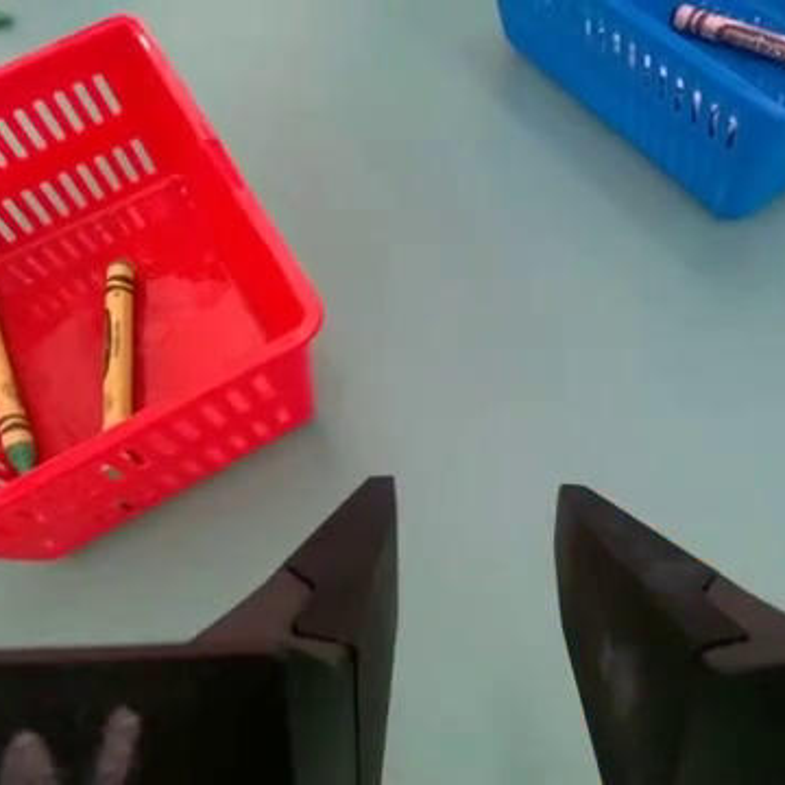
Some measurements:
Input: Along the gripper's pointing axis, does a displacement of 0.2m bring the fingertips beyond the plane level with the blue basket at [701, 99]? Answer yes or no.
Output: Yes.
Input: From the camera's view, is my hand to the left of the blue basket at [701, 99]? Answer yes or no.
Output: Yes.
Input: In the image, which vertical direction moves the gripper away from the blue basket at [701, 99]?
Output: Down.
